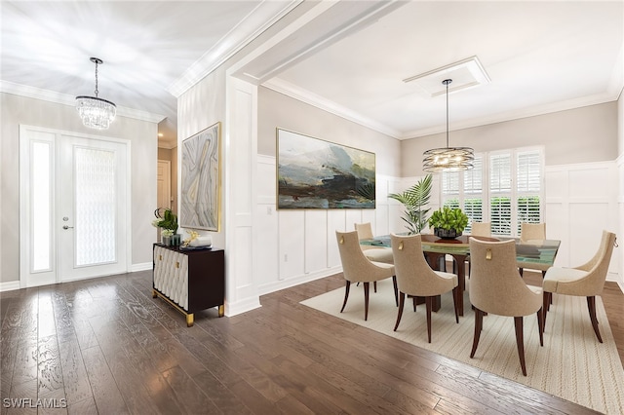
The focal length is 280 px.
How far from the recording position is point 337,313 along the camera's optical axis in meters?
3.12

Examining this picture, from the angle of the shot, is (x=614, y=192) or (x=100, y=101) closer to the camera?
(x=100, y=101)

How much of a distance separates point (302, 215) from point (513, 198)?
407 centimetres

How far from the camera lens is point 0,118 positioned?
393 centimetres

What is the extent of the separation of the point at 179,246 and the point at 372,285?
2.76m

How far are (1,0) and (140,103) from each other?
7.86ft

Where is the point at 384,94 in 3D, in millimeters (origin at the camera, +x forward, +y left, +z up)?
(4461, -1175, 1822)

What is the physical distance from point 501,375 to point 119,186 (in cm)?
592

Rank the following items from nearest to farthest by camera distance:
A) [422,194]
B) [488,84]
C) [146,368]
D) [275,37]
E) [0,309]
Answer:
1. [146,368]
2. [275,37]
3. [0,309]
4. [488,84]
5. [422,194]

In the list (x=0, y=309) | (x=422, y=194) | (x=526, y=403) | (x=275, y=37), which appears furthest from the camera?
(x=422, y=194)

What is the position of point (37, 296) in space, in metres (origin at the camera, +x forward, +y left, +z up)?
(3.68, 3.66, -1.19)

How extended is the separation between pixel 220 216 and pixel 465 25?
3.24 meters

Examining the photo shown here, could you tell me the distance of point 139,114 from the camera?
512 cm

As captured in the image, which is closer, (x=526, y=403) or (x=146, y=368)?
(x=526, y=403)

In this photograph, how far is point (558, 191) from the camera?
15.8 ft

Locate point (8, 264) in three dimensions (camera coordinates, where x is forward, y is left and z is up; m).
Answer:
(3.96, 4.36, -0.82)

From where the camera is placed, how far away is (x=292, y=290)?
399 cm

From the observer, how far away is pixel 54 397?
5.68ft

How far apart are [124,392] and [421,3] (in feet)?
12.4

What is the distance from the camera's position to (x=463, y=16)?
2590 mm

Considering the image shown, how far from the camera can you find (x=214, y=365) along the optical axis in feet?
6.84

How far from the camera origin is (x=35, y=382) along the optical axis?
6.16 ft
